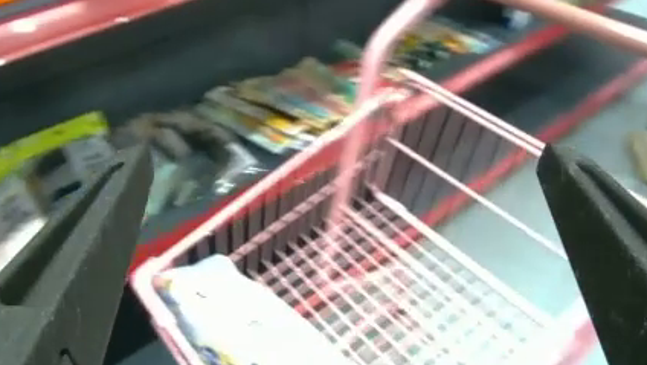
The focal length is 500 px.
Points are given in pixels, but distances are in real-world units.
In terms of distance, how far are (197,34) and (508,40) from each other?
0.761m

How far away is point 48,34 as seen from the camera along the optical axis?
0.534 metres

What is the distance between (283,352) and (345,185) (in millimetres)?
298

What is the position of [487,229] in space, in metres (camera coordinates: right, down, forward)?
(0.487, 0.142, 1.519)

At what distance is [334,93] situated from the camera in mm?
1081

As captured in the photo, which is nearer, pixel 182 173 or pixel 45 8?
pixel 45 8

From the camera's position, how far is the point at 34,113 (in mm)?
875

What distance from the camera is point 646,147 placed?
1.643 metres

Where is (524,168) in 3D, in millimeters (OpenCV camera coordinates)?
(648, -44, 1652)

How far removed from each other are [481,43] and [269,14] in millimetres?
529

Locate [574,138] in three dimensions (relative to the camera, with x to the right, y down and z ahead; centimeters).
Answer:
(85.3, -15.1, 173.9)

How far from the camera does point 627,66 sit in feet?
5.821

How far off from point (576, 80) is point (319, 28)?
99.0 centimetres

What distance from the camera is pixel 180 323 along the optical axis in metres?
0.526

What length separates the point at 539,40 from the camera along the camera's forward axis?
1319 millimetres

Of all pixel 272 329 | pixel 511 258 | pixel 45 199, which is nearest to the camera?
pixel 272 329

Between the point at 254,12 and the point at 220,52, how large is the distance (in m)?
0.112

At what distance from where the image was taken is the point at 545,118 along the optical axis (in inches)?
61.99

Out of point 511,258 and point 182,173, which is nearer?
point 182,173

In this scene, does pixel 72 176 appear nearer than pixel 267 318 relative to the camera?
No

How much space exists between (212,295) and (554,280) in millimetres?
1188

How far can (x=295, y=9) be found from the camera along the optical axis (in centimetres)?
113.0

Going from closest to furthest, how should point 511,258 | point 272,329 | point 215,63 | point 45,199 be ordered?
point 272,329
point 45,199
point 215,63
point 511,258
